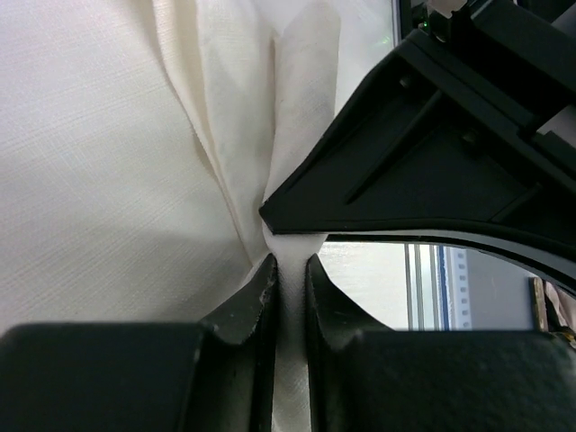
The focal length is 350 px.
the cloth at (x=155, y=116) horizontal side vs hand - Left
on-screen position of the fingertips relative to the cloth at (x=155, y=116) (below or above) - Below
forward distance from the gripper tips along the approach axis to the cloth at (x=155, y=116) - 2.6cm
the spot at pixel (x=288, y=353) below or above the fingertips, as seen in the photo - Below
